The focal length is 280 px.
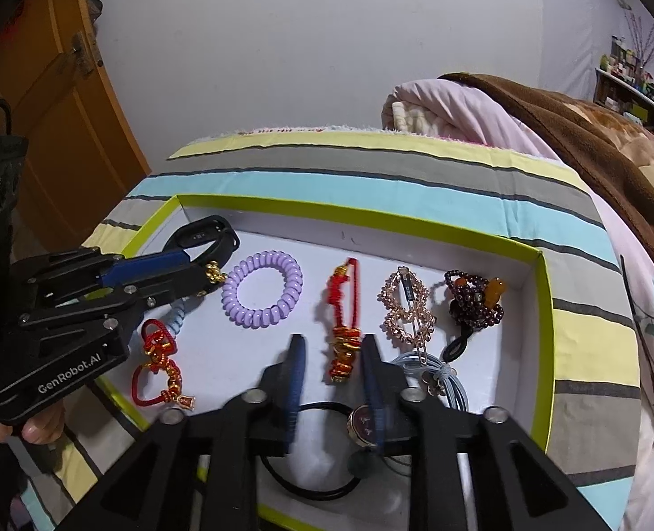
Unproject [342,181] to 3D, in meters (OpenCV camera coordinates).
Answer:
(0.013, -0.074, 0.235)

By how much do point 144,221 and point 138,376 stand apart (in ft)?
0.67

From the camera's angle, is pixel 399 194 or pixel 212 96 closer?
pixel 399 194

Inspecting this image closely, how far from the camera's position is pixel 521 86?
37.0 centimetres

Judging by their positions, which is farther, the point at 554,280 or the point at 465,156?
the point at 465,156

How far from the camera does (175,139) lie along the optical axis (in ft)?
3.50

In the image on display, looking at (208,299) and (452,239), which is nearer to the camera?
(452,239)

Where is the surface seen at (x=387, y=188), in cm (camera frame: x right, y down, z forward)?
(5.0, -6.5, 21.9)

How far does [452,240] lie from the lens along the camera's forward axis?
0.14 m

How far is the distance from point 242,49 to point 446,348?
4.004 feet

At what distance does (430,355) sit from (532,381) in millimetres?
53

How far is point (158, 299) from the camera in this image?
12.1 cm

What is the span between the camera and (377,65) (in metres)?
0.95

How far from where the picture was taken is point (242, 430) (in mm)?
61

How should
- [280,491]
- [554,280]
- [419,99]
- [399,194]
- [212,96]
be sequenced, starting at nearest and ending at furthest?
[280,491], [554,280], [399,194], [419,99], [212,96]

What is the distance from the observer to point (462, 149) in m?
0.25

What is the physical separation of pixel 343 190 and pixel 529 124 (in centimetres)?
38.5

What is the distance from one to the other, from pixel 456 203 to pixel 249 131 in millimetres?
306

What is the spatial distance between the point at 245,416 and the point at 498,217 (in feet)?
0.68

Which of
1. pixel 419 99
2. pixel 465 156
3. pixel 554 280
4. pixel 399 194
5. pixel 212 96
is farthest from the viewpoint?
pixel 212 96

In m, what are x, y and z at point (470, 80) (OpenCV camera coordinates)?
(0.288, -0.380, 0.410)

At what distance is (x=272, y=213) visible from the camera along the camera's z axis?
185 mm

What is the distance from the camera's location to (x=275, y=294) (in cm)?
16.4
